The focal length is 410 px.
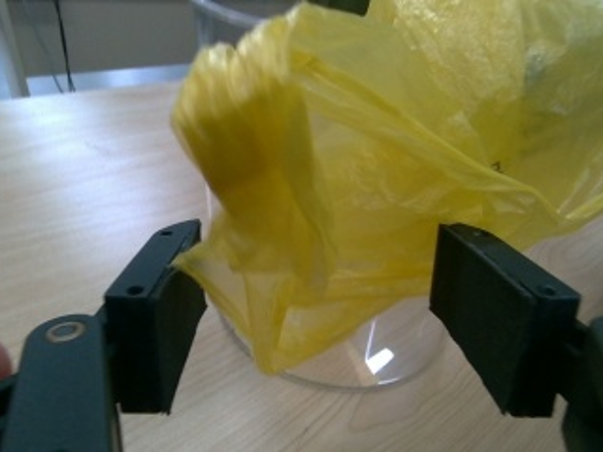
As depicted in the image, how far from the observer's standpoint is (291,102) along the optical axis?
0.07m

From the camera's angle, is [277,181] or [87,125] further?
[87,125]

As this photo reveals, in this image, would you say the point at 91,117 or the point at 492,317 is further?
the point at 91,117

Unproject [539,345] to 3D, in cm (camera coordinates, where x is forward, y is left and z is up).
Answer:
(7.2, -4.1, -2.1)

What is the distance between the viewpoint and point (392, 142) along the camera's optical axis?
0.09 metres

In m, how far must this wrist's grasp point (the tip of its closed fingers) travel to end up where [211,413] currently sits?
0.11

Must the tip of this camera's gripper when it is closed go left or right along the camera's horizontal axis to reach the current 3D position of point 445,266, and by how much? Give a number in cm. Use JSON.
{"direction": "right", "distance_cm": 2.9}

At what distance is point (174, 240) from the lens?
9.1cm

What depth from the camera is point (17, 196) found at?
0.946ft

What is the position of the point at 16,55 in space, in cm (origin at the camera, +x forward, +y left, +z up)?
(130.4, 95.4, 57.1)

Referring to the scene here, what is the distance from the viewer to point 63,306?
21.6cm

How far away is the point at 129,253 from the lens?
0.26 meters

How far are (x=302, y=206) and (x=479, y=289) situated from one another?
4.0 centimetres

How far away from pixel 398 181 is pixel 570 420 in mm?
55

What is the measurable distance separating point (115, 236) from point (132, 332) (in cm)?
22.2

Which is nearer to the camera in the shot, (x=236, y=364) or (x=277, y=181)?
(x=277, y=181)

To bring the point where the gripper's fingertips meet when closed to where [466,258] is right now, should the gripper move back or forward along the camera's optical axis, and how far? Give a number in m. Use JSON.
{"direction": "back", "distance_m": 0.024}

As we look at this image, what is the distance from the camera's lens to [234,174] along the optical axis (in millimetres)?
78

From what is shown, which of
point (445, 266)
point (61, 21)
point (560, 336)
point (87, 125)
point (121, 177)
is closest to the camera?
point (560, 336)

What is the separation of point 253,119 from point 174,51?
1747 millimetres

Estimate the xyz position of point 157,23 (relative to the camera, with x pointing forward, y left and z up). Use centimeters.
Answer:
(150.8, 54.5, 76.7)

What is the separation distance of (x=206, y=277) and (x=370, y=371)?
14.9 centimetres

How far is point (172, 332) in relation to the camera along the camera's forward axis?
7.7cm

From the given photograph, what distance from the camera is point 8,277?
0.744 feet

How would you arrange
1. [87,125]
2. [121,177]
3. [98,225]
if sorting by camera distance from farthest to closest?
[87,125] → [121,177] → [98,225]

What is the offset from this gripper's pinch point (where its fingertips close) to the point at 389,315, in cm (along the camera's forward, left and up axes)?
(13.0, -4.6, -4.6)

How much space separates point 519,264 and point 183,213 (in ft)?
0.83
